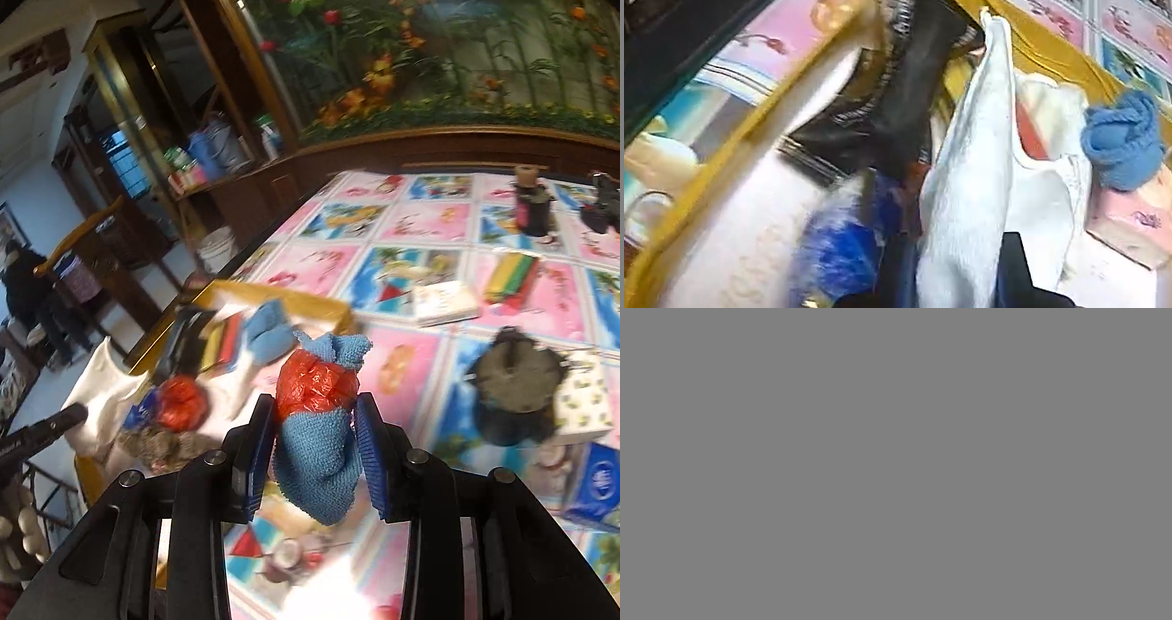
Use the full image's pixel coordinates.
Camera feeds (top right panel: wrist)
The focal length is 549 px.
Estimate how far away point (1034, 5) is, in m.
0.476
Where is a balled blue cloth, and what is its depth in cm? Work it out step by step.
Position in the image: (1123, 139)
Endpoints: (1111, 104), (1141, 187)
Span in the image = √((1141 - 1111)² + (187 - 104)²) = 88 px
Actual span ≈ 5.0 cm
Depth = focal length × actual span / span in the image = 549 × 5.0 / 88 = 31.2 cm
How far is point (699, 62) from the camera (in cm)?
25.0
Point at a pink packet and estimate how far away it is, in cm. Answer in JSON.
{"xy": [1132, 223], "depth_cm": 28.7}
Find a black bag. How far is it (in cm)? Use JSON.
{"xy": [906, 78], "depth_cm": 24.7}
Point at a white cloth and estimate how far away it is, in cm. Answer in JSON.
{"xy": [968, 183], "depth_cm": 12.9}
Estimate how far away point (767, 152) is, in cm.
22.9
